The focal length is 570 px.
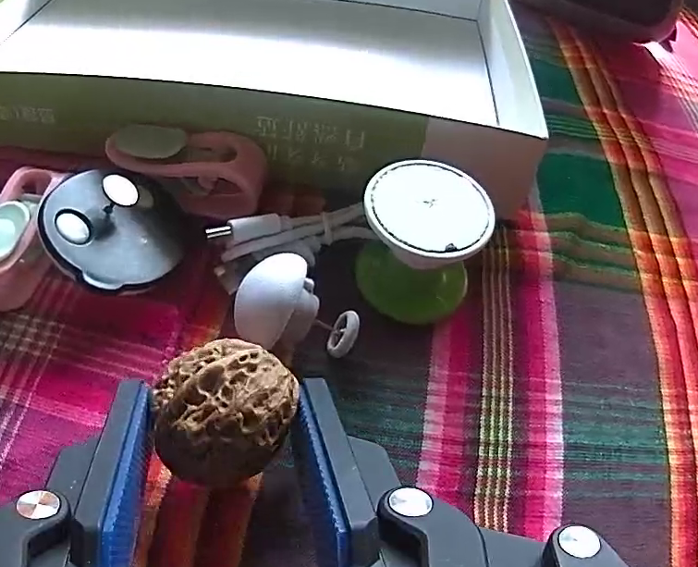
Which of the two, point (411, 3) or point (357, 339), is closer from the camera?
point (357, 339)

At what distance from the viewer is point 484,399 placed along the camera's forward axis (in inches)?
5.78

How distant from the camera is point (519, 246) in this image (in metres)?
0.180

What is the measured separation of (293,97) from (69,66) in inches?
5.10

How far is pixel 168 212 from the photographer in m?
0.158

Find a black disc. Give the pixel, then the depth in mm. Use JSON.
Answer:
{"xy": [110, 229], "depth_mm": 143}

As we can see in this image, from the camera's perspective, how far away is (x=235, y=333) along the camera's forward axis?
149mm

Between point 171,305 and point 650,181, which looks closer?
point 171,305

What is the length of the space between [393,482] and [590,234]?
0.445 feet

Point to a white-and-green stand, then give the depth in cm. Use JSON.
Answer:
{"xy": [424, 225], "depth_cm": 13.8}

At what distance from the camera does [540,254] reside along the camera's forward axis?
17.8cm

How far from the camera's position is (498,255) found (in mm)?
177

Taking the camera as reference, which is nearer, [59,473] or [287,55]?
[59,473]

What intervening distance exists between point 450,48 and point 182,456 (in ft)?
0.721

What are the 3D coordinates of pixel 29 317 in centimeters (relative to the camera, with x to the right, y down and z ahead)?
(-9.0, 1.1, 14.3)

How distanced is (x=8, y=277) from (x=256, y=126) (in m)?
0.086

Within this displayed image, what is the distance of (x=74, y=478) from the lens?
0.077 metres

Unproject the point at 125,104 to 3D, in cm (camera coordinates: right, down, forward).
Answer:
(-6.9, -5.7, 16.2)

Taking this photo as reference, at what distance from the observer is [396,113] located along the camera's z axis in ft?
0.517
